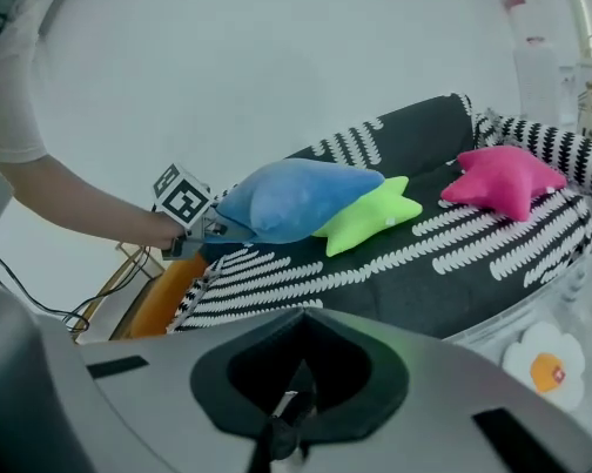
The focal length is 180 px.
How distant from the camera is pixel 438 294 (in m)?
0.31

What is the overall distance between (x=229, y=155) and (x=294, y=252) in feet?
1.80

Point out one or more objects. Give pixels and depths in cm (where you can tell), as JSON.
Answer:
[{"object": "blue pillow", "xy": [294, 201]}, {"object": "black-and-white patterned sofa", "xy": [405, 267], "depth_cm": 39.3}, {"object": "green star pillow", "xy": [370, 215], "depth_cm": 45.0}, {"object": "pink star pillow", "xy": [506, 181]}, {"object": "white flower-shaped cushion", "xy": [546, 369]}]

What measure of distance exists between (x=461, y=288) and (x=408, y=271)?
0.13 metres

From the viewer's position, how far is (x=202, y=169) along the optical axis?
2.654ft

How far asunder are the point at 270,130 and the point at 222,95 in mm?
269

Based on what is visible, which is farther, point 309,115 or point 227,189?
point 227,189

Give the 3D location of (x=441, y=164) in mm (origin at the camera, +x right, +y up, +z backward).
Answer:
(632, 304, -602)

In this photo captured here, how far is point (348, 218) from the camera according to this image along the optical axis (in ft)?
1.56

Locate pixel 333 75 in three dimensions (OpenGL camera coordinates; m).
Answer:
(0.143, 0.652, -0.552)

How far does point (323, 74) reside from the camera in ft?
1.81

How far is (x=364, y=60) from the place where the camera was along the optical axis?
0.50 m

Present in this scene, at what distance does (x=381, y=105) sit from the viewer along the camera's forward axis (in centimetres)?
60.2

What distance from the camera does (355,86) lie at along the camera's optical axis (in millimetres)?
569

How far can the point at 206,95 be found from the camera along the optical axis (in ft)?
1.99

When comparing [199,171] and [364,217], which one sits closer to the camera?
[364,217]

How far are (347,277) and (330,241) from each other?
109 mm

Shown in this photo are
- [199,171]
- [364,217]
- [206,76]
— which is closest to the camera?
[364,217]
